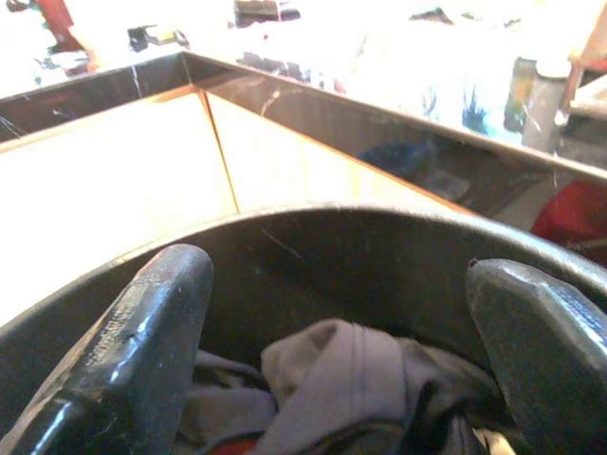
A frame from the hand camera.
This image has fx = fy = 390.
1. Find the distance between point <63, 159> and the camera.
~981 millimeters.
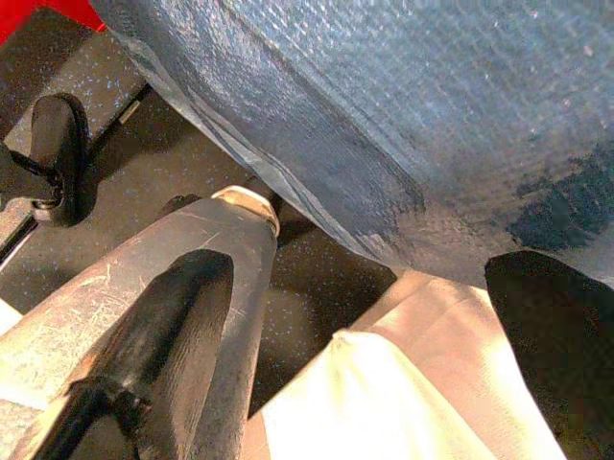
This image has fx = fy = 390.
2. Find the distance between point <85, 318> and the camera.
~104 millimeters.
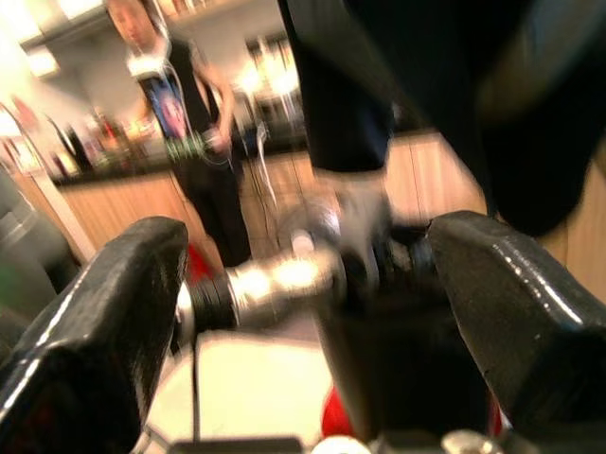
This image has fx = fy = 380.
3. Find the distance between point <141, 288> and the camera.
~68 millimeters.
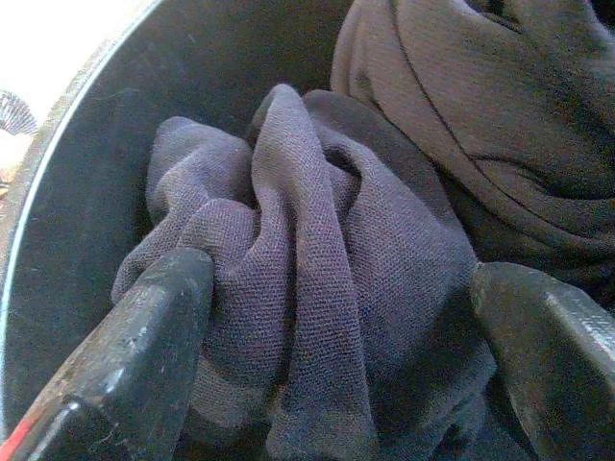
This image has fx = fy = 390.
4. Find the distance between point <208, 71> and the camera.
~185 millimeters.
